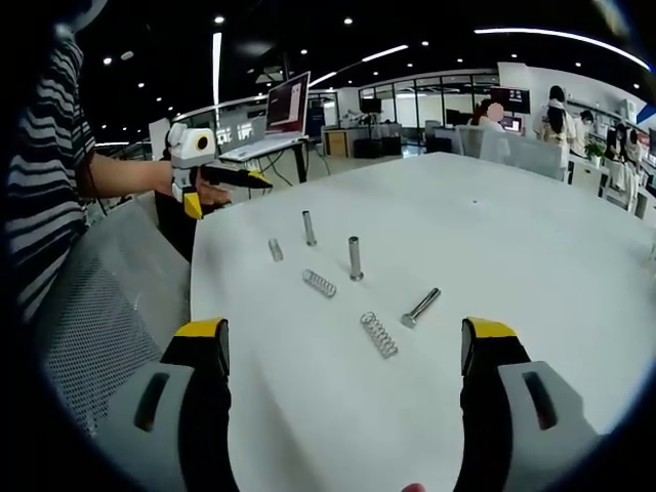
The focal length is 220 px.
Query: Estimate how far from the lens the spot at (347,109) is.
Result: Depth: 524.5cm.
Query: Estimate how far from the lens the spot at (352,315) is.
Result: Depth: 23.0cm.
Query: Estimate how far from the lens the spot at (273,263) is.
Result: Depth: 34.1cm.
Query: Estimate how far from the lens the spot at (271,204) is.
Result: Depth: 63.2cm.
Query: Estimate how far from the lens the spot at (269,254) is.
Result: Depth: 36.8cm.
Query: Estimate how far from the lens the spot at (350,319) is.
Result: Depth: 22.5cm.
